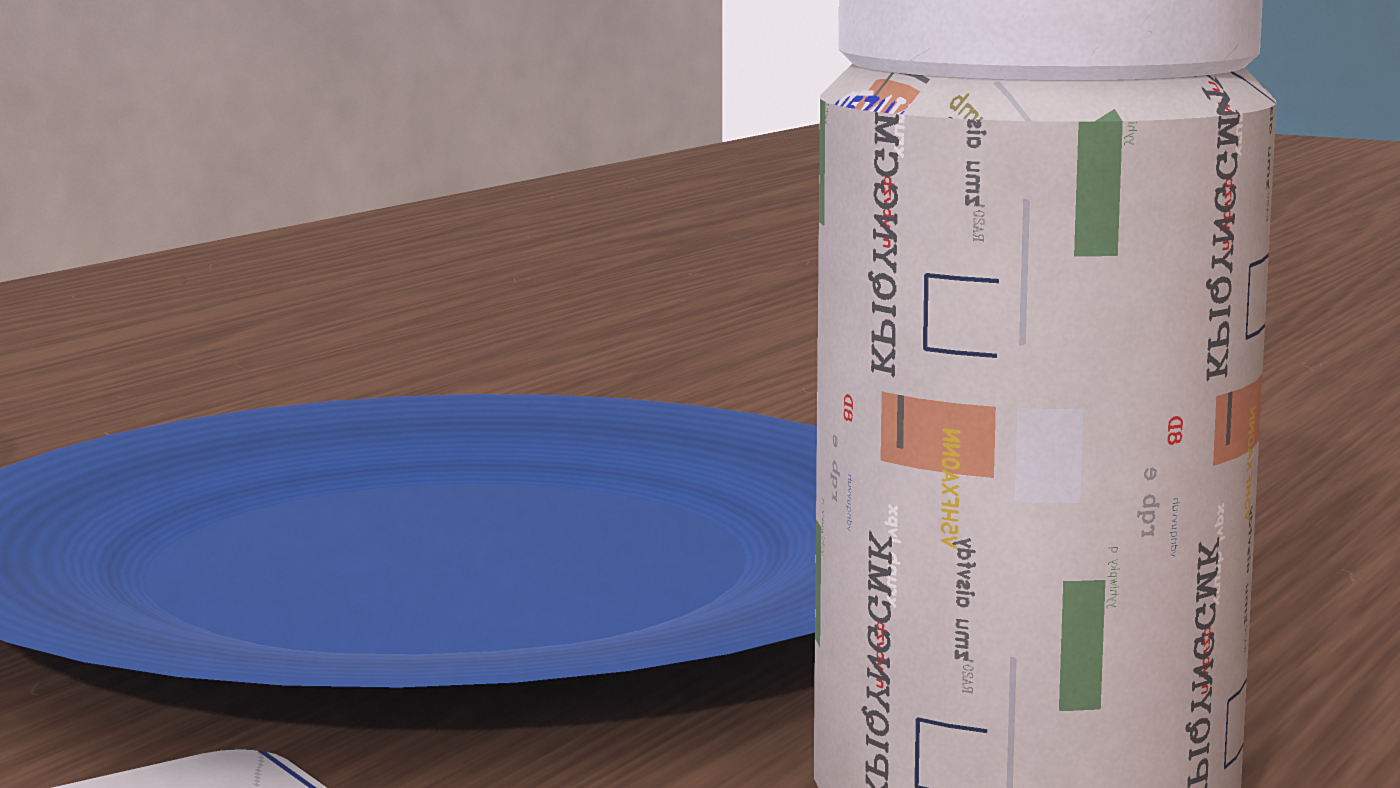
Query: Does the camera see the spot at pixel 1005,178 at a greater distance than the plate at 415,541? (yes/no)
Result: no
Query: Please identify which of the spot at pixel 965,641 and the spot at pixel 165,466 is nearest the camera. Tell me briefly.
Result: The closer one is the spot at pixel 965,641.
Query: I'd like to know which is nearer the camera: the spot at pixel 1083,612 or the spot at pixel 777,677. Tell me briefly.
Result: The spot at pixel 1083,612 is the nearer one.
